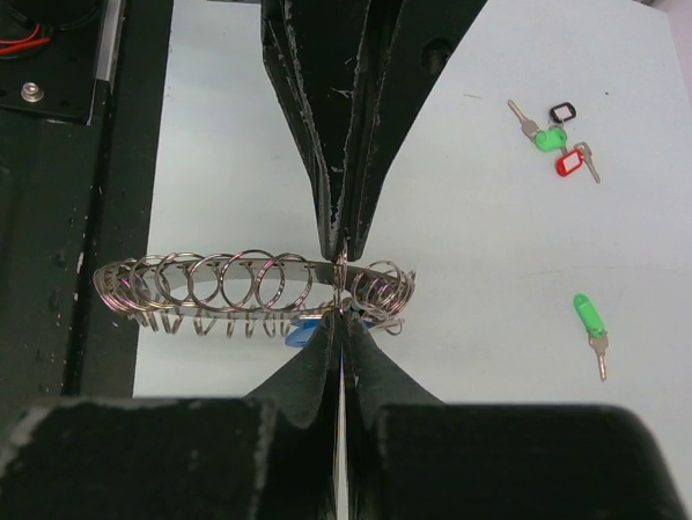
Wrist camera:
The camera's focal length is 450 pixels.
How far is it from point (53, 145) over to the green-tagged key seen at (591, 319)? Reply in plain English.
The distance separating point (53, 145) and the green-tagged key seen at (591, 319) is roughly 50.6 cm.
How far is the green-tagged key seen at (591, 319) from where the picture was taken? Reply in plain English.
The distance from the camera to the green-tagged key seen at (591, 319) is 45.8 cm.
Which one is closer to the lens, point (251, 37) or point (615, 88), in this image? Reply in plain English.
Looking at point (251, 37) and point (615, 88), the camera sits closer to point (251, 37).
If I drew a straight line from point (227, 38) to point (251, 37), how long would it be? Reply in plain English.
A straight line from point (227, 38) to point (251, 37) would be 2.3 cm long.
